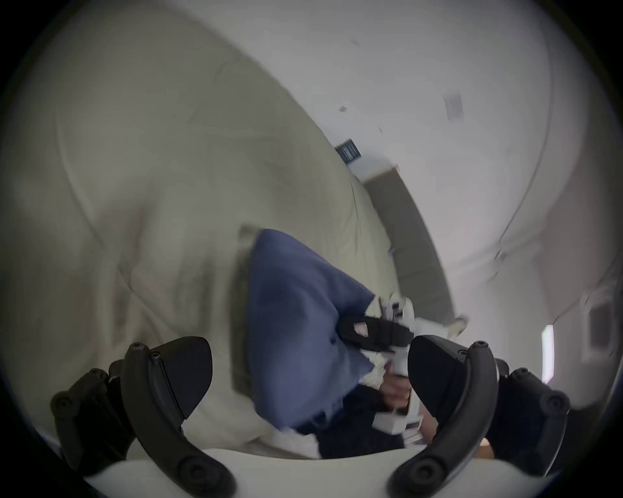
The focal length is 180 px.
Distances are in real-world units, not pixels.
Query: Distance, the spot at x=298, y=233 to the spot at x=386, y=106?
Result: ~1162 mm
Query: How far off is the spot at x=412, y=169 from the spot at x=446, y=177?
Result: ~395 mm
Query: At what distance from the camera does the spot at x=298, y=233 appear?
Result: ~282 mm
